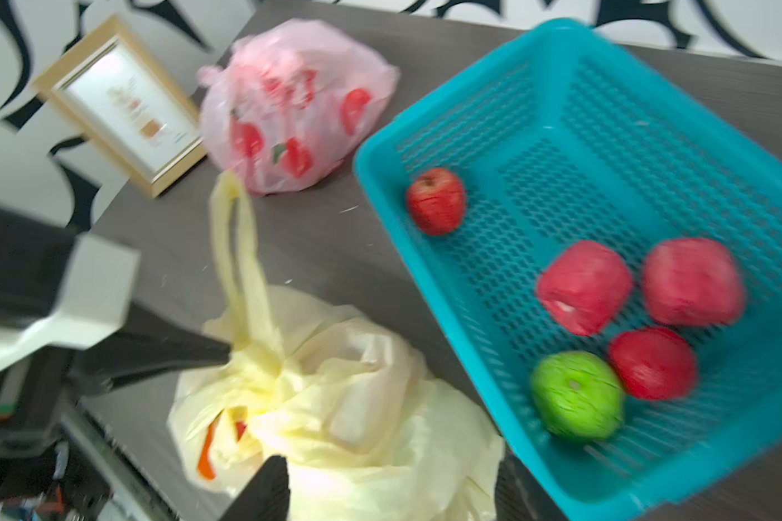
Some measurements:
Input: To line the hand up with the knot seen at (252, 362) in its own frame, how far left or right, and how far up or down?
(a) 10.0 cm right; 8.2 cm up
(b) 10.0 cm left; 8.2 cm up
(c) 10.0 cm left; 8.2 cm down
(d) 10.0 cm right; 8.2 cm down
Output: (c) 10.0 cm left; 8.2 cm down
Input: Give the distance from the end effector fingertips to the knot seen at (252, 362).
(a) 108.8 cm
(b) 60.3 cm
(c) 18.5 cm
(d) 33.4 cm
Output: (c) 18.5 cm
